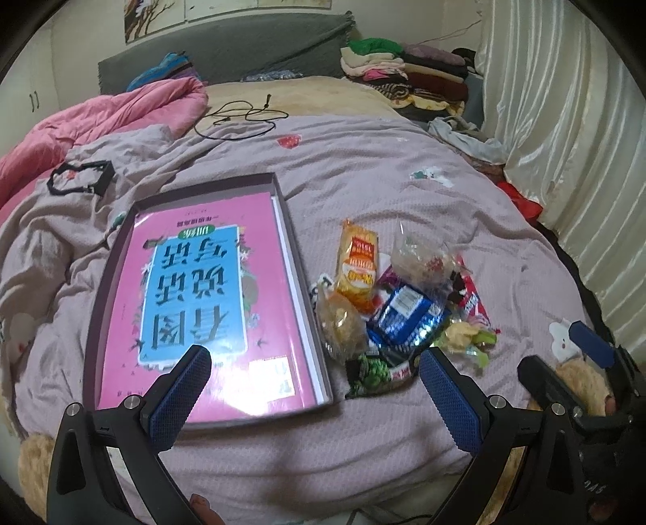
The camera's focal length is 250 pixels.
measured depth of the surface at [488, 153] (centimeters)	99.9
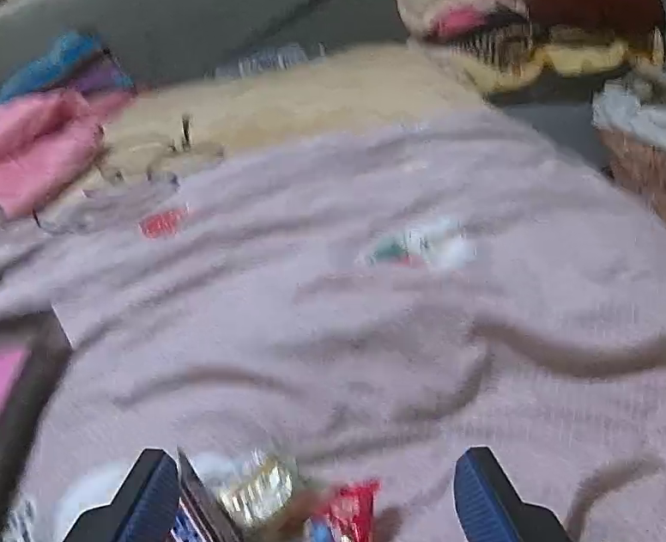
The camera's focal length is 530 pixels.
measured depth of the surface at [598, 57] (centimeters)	139.4
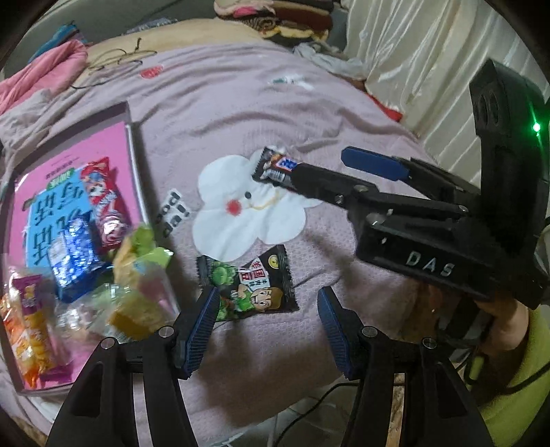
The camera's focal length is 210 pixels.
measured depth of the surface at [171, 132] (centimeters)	21.3
